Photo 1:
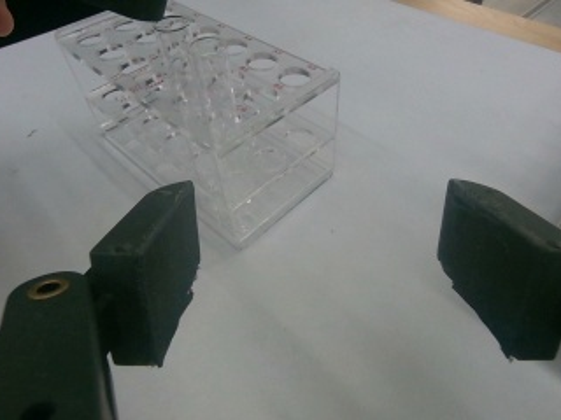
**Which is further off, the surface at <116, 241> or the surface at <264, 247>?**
surface at <264, 247>

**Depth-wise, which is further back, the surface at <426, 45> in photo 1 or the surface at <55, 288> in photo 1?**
surface at <426, 45> in photo 1

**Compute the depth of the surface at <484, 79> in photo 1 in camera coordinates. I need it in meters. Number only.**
0.305

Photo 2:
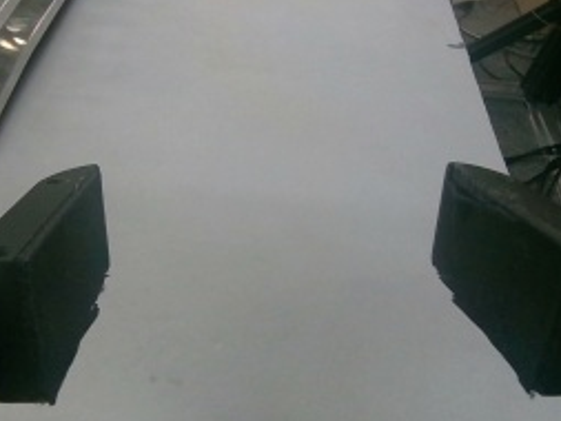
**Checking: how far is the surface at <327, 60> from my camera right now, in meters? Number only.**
0.277

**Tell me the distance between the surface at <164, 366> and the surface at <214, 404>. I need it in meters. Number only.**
0.021

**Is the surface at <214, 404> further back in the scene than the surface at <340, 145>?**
no

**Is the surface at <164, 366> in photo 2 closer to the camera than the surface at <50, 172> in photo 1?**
yes

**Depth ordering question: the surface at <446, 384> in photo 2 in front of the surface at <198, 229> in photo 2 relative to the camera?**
yes

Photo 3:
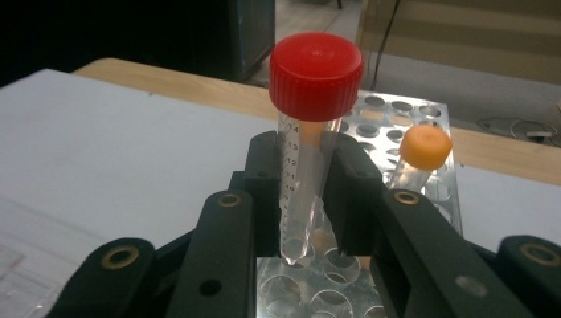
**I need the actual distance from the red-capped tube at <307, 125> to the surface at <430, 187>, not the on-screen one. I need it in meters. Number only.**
0.149

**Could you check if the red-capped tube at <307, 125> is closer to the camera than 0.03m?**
no

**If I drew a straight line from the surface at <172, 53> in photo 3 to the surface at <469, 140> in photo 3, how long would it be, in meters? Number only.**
1.285

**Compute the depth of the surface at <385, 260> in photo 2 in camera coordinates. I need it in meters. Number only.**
0.198

